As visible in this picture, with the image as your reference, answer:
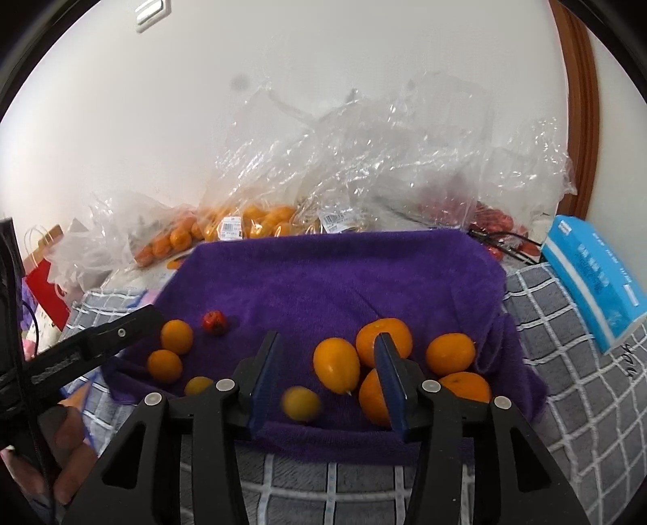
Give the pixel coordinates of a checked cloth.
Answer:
(566, 364)

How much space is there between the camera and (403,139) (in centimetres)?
21.7

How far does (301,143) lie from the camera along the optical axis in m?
0.313

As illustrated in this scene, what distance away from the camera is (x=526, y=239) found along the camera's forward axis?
249mm

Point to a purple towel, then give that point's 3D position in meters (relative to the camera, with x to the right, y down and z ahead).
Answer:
(324,279), at (-0.005, 0.004, 0.261)

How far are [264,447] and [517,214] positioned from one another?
0.398 meters

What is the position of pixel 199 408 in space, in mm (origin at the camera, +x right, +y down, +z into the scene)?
(-39, 41, 61)

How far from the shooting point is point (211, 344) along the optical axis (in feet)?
0.692

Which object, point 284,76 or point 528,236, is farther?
point 284,76

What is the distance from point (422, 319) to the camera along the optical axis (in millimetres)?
204

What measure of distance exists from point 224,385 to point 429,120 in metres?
0.224

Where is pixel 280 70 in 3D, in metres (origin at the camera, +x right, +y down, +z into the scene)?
(-0.075, -0.316, 0.281)

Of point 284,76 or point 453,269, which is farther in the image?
point 284,76

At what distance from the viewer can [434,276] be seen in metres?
0.239

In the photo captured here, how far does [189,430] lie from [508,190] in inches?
16.27

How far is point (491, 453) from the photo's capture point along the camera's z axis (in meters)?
0.046

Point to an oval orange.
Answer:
(337,366)

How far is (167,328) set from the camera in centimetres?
19.3

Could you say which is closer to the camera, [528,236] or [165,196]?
[528,236]

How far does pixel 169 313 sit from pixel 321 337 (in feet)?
0.555
